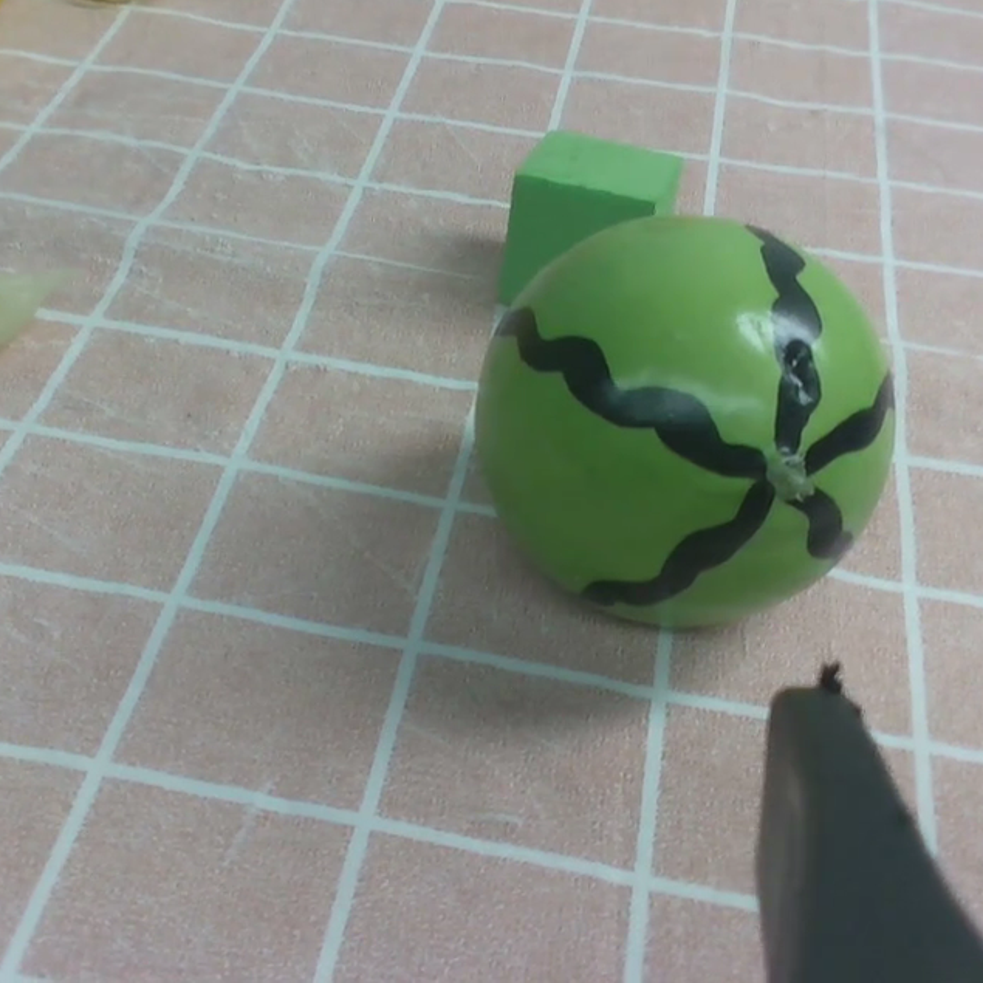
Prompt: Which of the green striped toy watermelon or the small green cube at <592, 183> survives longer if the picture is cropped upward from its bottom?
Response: the small green cube

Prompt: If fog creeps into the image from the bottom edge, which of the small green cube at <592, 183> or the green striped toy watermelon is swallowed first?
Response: the green striped toy watermelon

